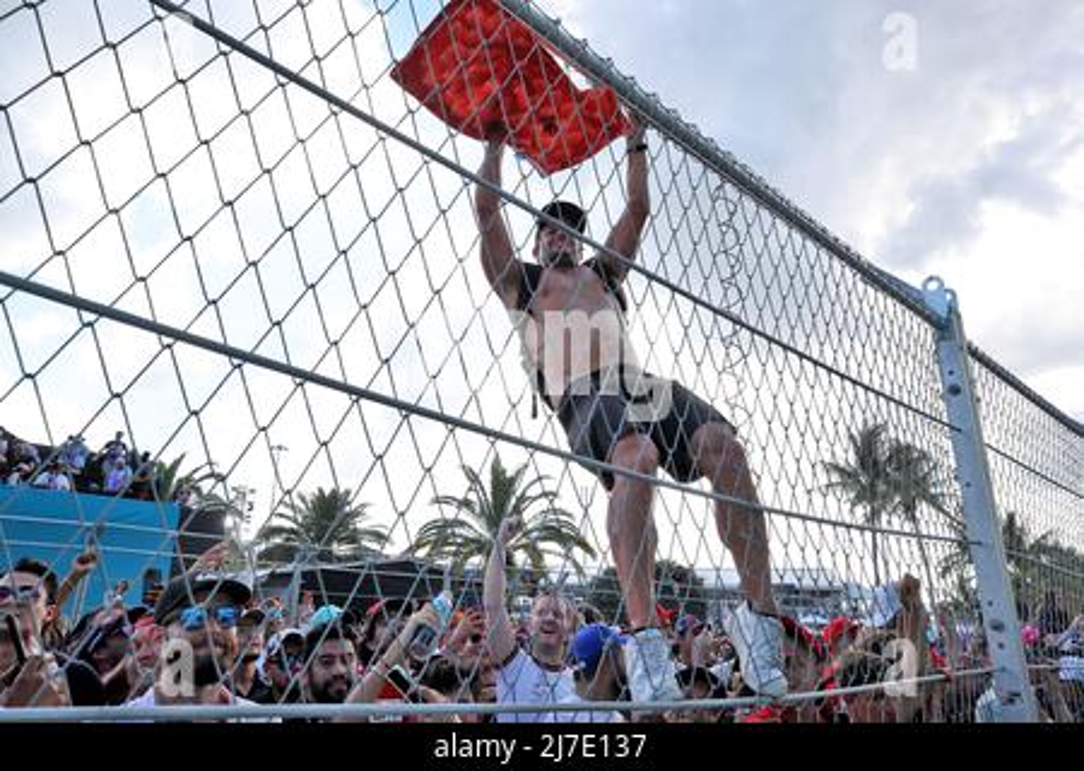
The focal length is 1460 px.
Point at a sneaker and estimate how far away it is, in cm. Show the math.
Location: (760, 651)
Endpoints: (743, 603), (776, 697)
Size in pixels = √((776 − 743)² + (697 − 603)²) = 100 px
True size ≈ 29.3 cm
Depth = focal length × true size ÷ size in pixels = 1460 × 29.3 ÷ 100 = 427.8 cm
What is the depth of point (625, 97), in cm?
435.7
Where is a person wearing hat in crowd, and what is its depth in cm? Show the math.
Location: (629, 415)
Endpoints: (499, 126), (764, 695)
Size in pixels = √((764 − 499)² + (695 − 126)²) = 628 px
True size ≈ 183.9 cm
Depth = focal length × true size ÷ size in pixels = 1460 × 183.9 ÷ 628 = 427.5 cm
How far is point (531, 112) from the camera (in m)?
3.998
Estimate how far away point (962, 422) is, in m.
6.009
